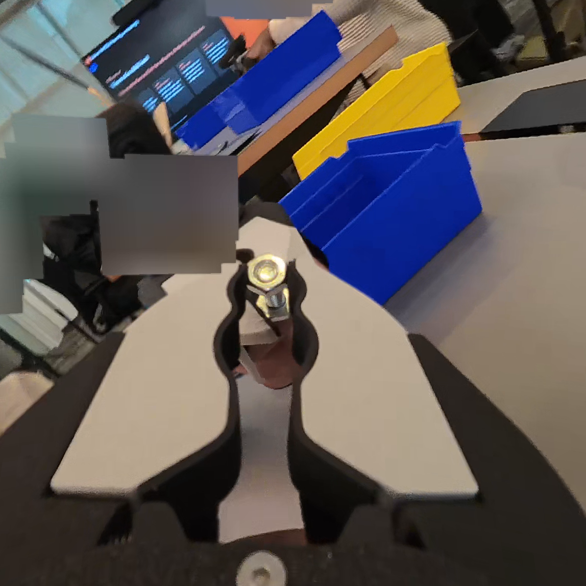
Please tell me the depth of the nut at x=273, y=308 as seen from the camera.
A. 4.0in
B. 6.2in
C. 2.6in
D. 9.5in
B
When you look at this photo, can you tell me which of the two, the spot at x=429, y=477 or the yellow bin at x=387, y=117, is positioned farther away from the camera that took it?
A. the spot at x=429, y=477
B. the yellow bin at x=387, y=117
B
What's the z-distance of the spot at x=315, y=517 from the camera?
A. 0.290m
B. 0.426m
A
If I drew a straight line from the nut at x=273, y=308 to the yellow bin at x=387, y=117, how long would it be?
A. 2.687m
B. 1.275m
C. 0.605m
C
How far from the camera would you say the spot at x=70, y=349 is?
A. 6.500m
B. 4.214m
B
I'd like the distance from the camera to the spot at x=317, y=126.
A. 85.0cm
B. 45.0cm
A
